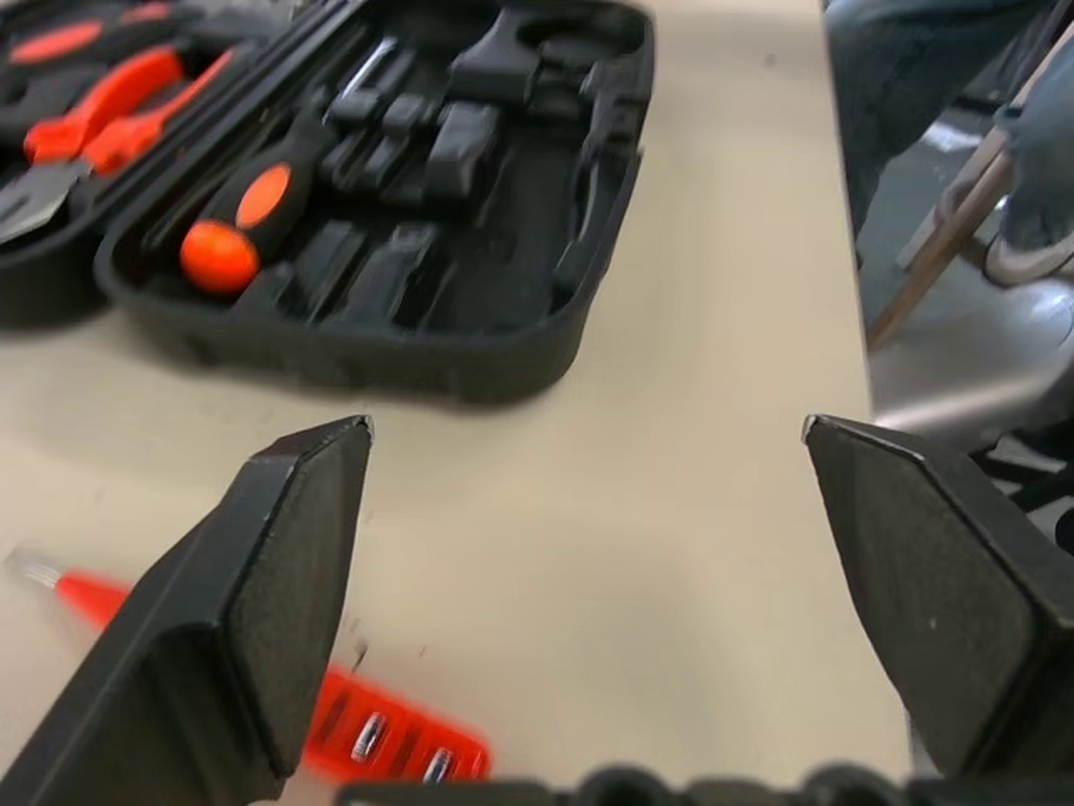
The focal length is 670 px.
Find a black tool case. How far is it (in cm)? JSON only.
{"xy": [438, 269], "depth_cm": 20.3}
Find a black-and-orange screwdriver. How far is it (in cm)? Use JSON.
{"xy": [259, 205], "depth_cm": 20.0}
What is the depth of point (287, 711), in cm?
6.9
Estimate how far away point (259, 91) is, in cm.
24.2
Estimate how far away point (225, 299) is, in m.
0.20
